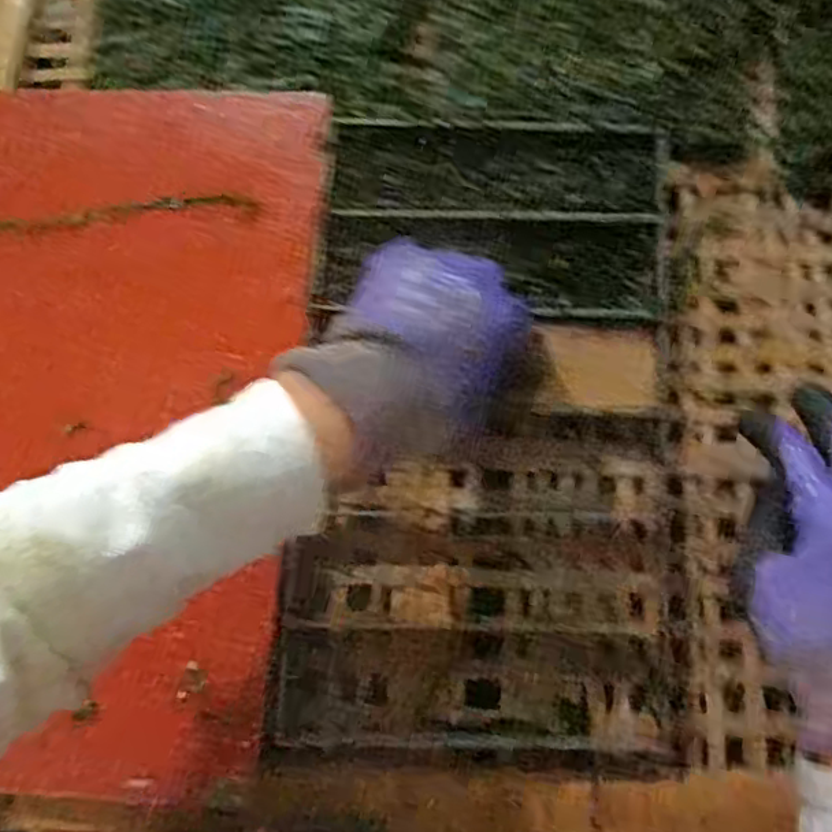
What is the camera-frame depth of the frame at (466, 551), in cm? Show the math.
Opposite edges: (494, 123), (474, 758)
Physical span across the view ≈ 36.2 cm
Span in pixels = √((494 - 474)² + (758 - 123)²) = 635 px
Focal length ≈ 770 px
Distance = focal length × physical span / span in pixels = 770 × 36.2 / 635 = 43.9 cm
